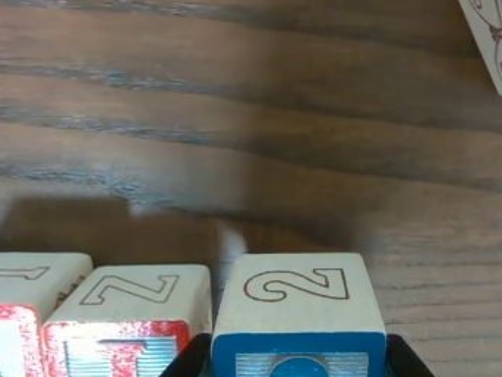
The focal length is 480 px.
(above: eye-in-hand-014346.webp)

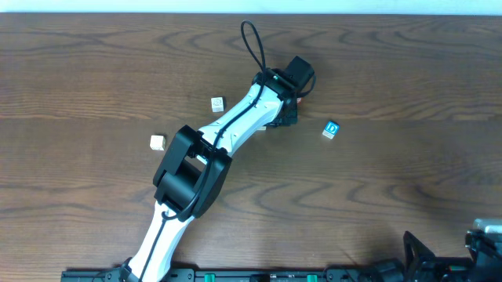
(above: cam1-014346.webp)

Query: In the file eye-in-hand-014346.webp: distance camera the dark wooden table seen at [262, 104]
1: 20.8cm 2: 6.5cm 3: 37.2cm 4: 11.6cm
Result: 4
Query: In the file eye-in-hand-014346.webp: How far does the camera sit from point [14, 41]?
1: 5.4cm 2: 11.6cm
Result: 2
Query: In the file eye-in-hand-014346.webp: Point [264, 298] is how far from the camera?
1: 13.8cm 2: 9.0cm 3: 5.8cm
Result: 2
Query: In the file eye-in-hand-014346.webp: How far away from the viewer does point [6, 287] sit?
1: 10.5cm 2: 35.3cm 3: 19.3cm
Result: 1
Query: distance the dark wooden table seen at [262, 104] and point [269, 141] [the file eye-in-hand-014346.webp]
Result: 0.9cm
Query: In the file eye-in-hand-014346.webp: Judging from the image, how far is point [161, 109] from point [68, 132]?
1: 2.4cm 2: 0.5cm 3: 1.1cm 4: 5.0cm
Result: 1
